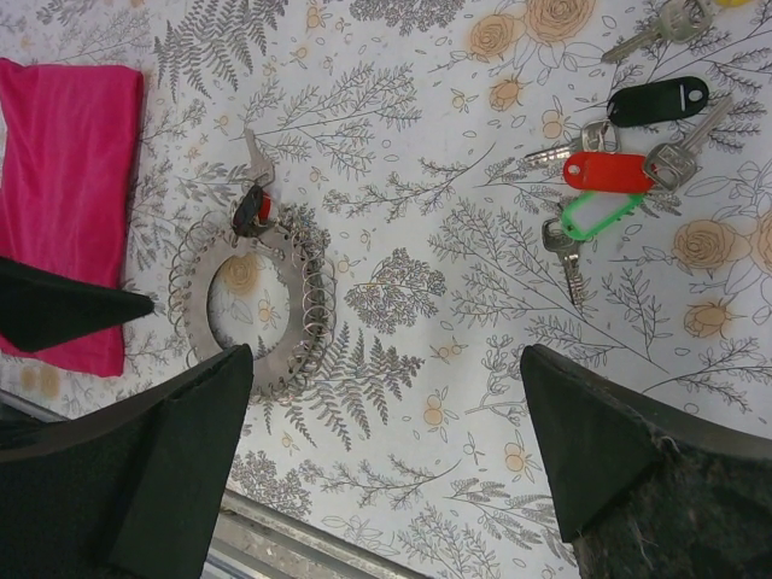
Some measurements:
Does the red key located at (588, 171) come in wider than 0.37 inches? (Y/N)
Y.
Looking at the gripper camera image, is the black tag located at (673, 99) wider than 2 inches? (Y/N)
N.
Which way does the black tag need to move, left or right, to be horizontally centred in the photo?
Left.
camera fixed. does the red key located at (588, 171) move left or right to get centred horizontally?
Left.
